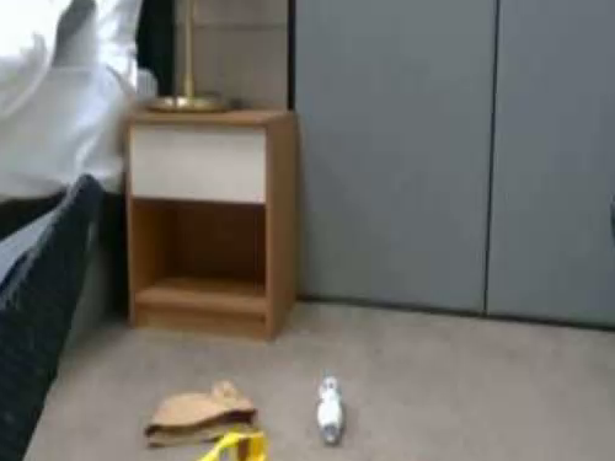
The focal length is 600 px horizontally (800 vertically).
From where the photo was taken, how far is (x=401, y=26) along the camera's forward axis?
1.603 m

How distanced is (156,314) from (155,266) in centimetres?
11.8

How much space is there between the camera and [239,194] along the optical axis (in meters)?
1.457

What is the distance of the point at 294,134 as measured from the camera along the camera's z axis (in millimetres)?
1648

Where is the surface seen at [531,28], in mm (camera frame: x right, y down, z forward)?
(578, -389, 1535)

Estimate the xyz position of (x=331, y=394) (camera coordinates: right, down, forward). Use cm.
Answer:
(4.6, 23.5, 115.2)

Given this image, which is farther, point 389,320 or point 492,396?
point 389,320

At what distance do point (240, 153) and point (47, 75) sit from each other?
0.436 meters

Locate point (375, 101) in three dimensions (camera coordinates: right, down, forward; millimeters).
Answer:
(187, -264, 1646)

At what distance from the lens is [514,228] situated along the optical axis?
1.619 meters

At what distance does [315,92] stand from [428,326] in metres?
0.569

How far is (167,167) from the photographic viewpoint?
4.832ft

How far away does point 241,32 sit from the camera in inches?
66.54

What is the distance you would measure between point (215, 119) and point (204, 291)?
37.2 cm

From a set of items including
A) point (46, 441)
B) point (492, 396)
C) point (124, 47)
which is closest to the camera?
point (46, 441)

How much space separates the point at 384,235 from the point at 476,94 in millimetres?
382

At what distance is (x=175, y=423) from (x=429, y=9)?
1026 millimetres

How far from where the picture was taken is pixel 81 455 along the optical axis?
1.057 metres

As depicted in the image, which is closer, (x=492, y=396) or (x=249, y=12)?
(x=492, y=396)

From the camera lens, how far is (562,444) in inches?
43.44

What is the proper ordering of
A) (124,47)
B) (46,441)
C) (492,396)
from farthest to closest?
(124,47) → (492,396) → (46,441)

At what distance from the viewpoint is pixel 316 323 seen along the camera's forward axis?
5.293ft

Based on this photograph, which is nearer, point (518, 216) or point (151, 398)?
point (151, 398)
